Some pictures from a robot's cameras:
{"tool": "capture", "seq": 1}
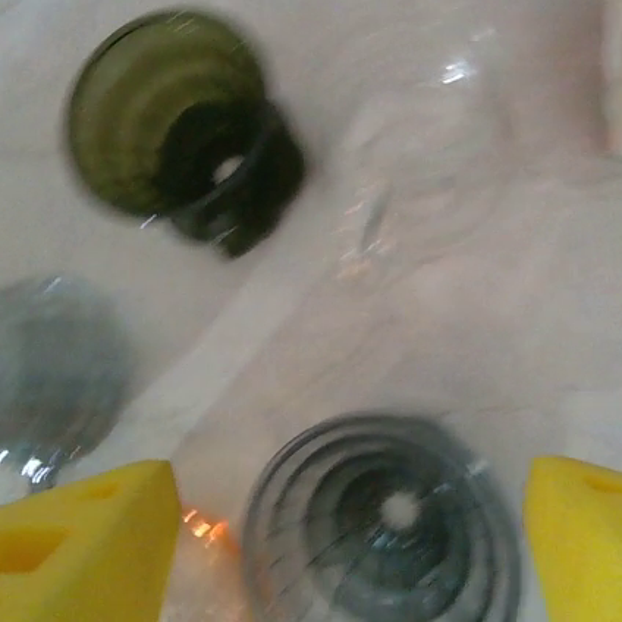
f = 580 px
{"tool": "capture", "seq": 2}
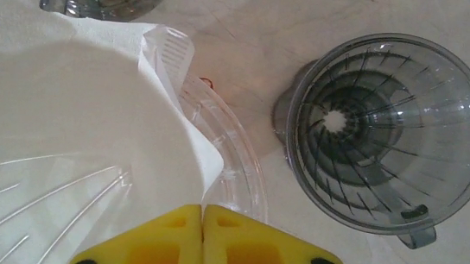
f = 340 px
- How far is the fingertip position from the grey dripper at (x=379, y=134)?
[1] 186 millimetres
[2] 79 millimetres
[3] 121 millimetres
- 1
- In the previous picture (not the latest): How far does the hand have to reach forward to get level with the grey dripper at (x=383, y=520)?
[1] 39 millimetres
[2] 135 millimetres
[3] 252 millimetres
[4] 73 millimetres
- 2
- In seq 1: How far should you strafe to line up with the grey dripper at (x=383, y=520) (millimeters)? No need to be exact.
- 20 millimetres to the right.
